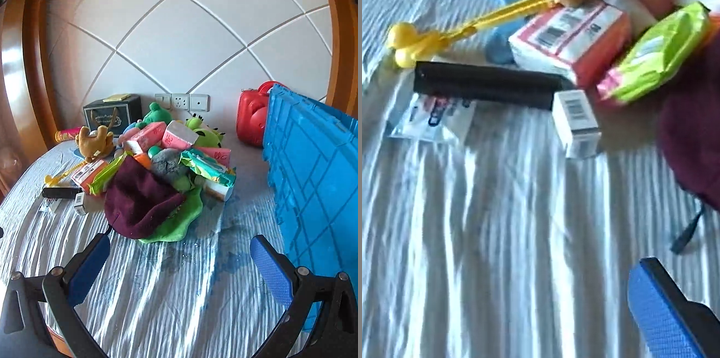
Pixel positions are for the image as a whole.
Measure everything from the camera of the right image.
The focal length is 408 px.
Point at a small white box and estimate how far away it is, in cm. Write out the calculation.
Location: (577, 123)
Edges: (566, 90), (586, 158)
Size in the image = √((586 - 566)² + (158 - 90)²) = 71 px
True size ≈ 7.1 cm
Distance = focal length × true size / size in the image = 408 × 7.1 / 71 = 40.8 cm
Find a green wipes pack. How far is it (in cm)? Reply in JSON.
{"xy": [660, 53], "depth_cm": 34.8}
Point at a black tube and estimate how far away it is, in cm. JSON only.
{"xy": [488, 86], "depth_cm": 40.3}
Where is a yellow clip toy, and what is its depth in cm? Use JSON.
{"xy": [413, 43], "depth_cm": 44.5}
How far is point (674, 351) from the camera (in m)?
0.080
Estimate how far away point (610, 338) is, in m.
0.280
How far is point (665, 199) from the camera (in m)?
0.357
